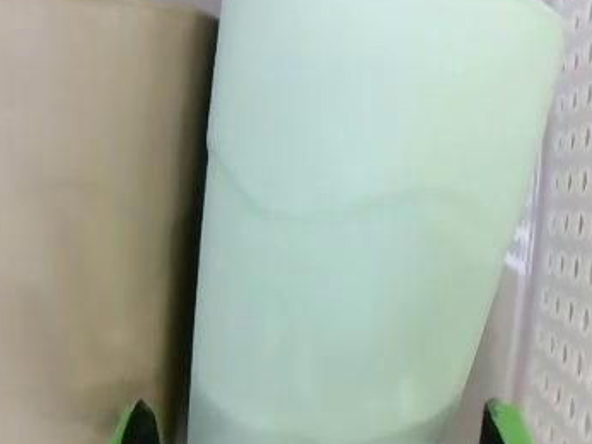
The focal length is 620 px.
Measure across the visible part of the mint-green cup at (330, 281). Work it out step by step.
Actual span: about 6.8 cm
Edges: (199, 267), (493, 299)
Apparent span = sqrt((493 - 199)^2 + (299 - 267)^2) = 296 px
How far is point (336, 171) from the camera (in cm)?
11.8
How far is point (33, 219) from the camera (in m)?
0.130
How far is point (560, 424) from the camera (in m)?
0.157
